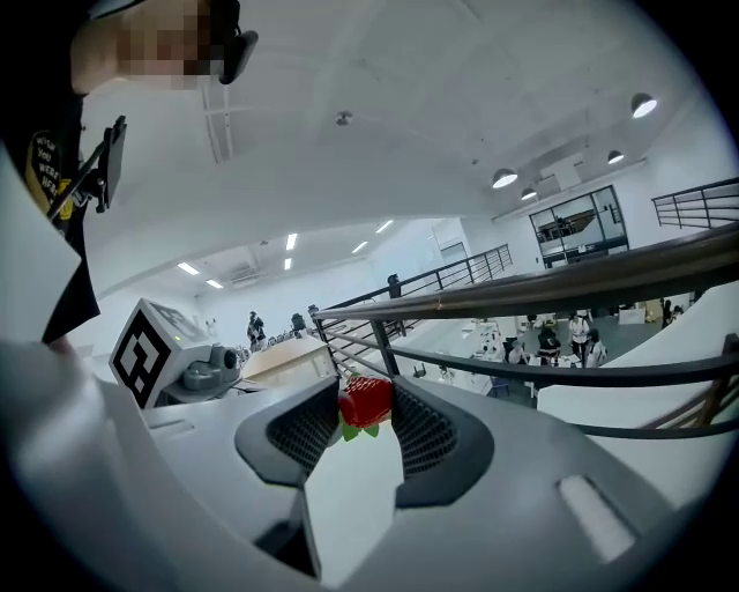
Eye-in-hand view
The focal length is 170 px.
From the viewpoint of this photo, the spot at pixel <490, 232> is 5570 mm away.
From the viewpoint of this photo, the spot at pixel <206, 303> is 5486 mm away.
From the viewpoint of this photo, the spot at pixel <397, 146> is 2837 mm away.
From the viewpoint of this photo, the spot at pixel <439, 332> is 3130 mm away.
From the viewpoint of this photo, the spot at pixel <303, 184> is 2222 mm away.
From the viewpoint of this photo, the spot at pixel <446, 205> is 3791 mm away.
